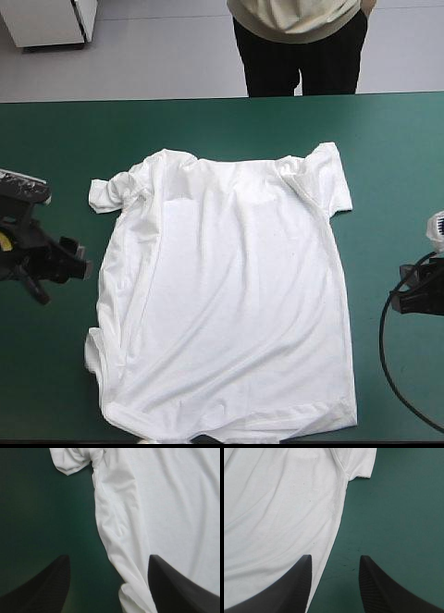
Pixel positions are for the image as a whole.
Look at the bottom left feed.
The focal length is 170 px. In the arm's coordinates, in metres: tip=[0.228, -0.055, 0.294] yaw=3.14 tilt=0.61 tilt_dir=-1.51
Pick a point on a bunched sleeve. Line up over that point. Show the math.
Bunched sleeve: pixel (71, 461)
Spot straight below the gripper: (115, 564)
Offset right in the picture ≈ -0.090 m
Offset up in the picture ≈ 0.232 m
Picture right, in the arm's axes = (cos(yaw), sin(yaw)) = (cos(3.14), sin(3.14)) = (-1.000, 0.002)
Picture up, in the arm's axes = (-sin(yaw), cos(yaw)) = (-0.002, -1.000)
Move = offset right × picture right + offset up × picture up = -0.090 × (-1.000, 0.002) + 0.232 × (-0.002, -1.000) = (0.090, -0.232) m
Goal = tip + move = (0.228, -0.055) + (0.090, -0.232) = (0.318, -0.287) m
Distance to move = √(0.090² + (-0.232)²) = 0.249 m
Lined up before the move (within 0.02 m)? 0.249 ≥ 0.02, so no
